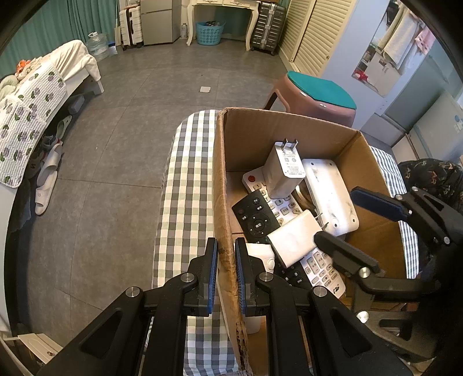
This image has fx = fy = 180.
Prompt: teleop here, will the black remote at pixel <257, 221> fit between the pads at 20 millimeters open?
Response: No.

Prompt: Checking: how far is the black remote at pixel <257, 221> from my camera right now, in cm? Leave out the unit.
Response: 19.7

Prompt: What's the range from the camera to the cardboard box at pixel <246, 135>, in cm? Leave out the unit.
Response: 17.8

